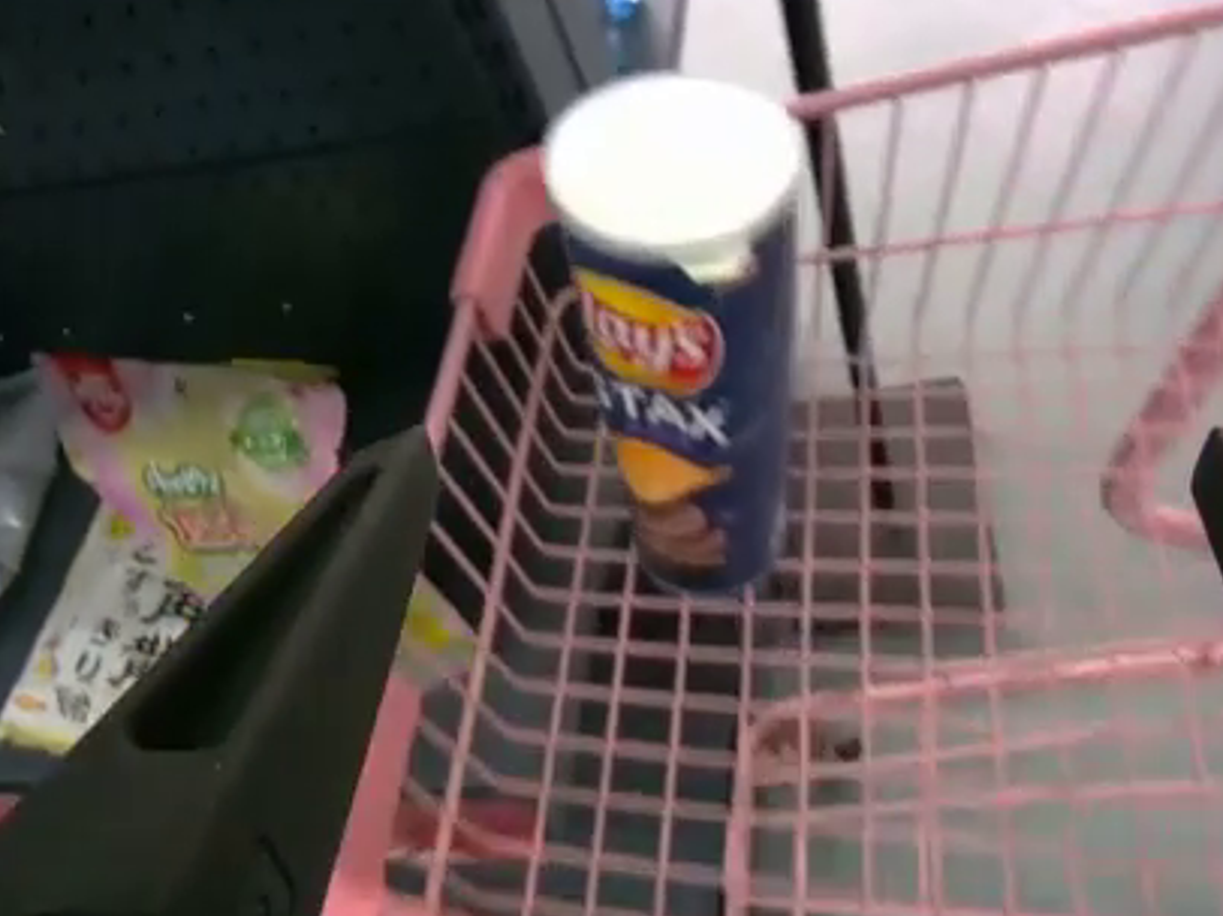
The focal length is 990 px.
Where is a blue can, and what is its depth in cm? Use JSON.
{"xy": [682, 266], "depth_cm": 25.6}
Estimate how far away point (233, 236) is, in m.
0.577
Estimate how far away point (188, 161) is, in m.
0.535
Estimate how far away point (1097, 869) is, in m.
0.841
